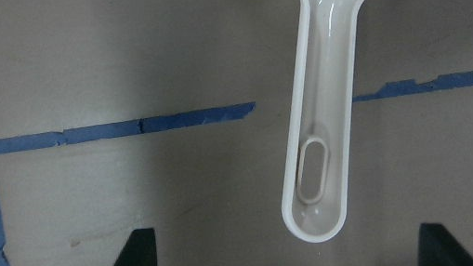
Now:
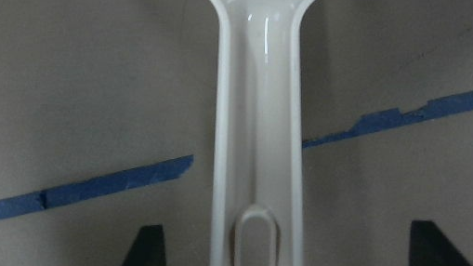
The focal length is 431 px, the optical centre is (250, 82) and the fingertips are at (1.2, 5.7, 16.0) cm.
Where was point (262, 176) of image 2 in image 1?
[320, 116]
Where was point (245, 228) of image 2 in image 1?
[307, 149]
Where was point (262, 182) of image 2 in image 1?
[320, 120]
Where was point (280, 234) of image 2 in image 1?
[331, 156]
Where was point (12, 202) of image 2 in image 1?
[117, 126]
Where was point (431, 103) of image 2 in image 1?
[440, 78]
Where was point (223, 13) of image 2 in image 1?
out of view
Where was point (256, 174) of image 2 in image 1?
[315, 114]
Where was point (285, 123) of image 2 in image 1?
[342, 81]
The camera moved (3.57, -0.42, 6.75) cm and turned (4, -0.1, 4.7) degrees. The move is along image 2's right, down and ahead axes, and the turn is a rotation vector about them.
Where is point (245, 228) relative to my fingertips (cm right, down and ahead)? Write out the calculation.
Match in image 1: (307, 149)
Lens distortion: small
With the camera's turn undone = (307, 149) rotated by (-4, 0.1, -4.7) degrees = (315, 175)
Shift in x = 315 - 245 = 70 px
Pixels from centre = 315 - 250 = 65 px
Depth = (focal length · move right - pixels from centre · move ahead) / shift = (431 · 3.57 - 65 · 6.75) / 70 = (1538.67 - 438.75) / 70 = 1099.92 / 70 = 15.7 cm
Right of the camera = (x - centre x) · depth / focal length = (245 - 250) · 15.7 / 431 = -0.2 cm
Down from the camera = (y - centre y) · depth / focal length = (228 - 82) · 15.7 / 431 = 5.3 cm
From the fingertips = (right, down, depth) - fingertips = (-0.2, 5.3, 15.7) - (1.2, 5.7, 16.0) = (-1.4, -0.4, -0.3) cm
If I closed now, would that point be between the fingertips? yes
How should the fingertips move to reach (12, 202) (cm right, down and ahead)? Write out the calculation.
Match in image 1: (117, 126)
Lens distortion: small
With the camera's turn undone = (117, 126) rotated by (-4, 0.1, -4.7) degrees = (122, 167)
Shift in x = 122 - 12 = 110 px
Pixels from centre = 122 - 250 = -128 px
Depth = (focal length · move right - pixels from centre · move ahead) / shift = (431 · 3.57 - (-128) · 6.75) / 110 = (1538.67 - (-864)) / 110 = 2402.67 / 110 = 21.8 cm
Right of the camera = (x - centre x) · depth / focal length = (12 - 250) · 21.8 / 431 = -12.0 cm
Down from the camera = (y - centre y) · depth / focal length = (202 - 82) · 21.8 / 431 = 6.1 cm
From the fingertips = (right, down, depth) - fingertips = (-12.0, 6.1, 21.8) - (1.2, 5.7, 16.0) = (-13.2, 0.4, 5.8) cm
If I closed now, would that point be between the fingertips? no
